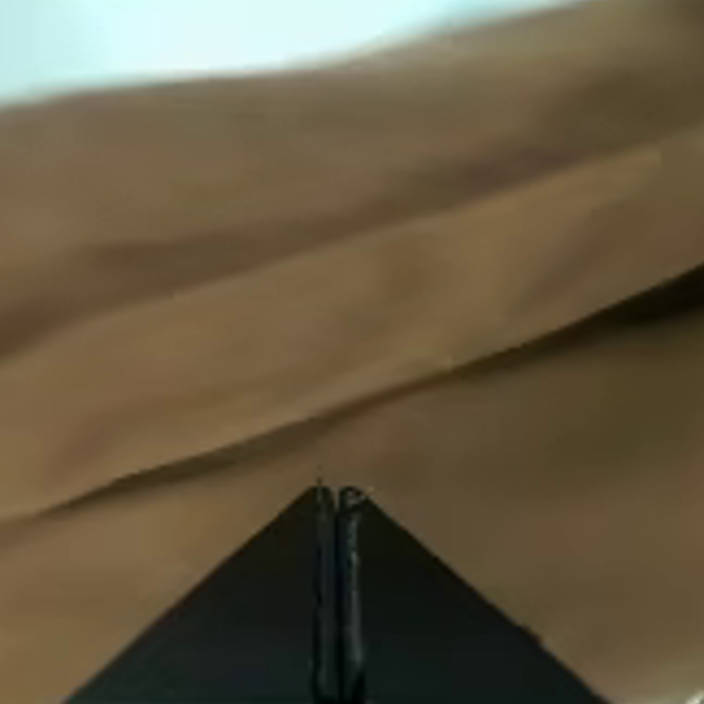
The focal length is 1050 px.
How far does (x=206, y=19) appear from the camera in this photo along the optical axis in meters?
0.266

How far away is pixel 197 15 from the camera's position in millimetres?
265

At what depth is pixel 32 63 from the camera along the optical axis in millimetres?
241

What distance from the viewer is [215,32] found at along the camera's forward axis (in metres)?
0.268

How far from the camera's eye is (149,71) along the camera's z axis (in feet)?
0.850

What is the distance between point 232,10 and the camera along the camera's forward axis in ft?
0.887

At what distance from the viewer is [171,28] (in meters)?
0.261
